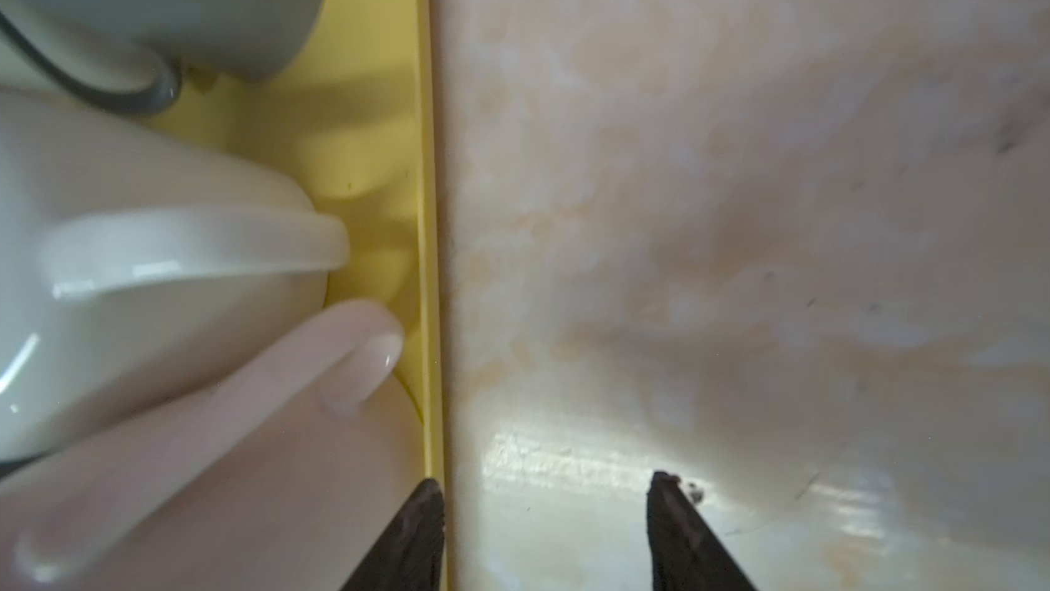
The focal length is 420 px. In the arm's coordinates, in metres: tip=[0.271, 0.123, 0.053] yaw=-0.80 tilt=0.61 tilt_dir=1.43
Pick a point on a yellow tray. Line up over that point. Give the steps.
Yellow tray: pixel (429, 162)
Spot straight below the gripper: (590, 427)
Gap right in the picture ≈ -0.057 m
Gap up in the picture ≈ 0.082 m
Picture right, in the arm's axes = (cos(yaw), sin(yaw)) = (cos(-0.80), sin(-0.80)) = (0.697, -0.717)
Picture up, in the arm's axes = (-sin(yaw), cos(yaw)) = (0.717, 0.697)
Move = gap right × picture right + gap up × picture up = -0.057 × (0.697, -0.717) + 0.082 × (0.717, 0.697) = (0.019, 0.098) m
New position = tip + move = (0.271, 0.123) + (0.019, 0.098) = (0.290, 0.221) m
Distance to move = √(0.019² + 0.098²) = 0.100 m
Lined up already (within 0.02 m)? 0.100 ≥ 0.02, so no
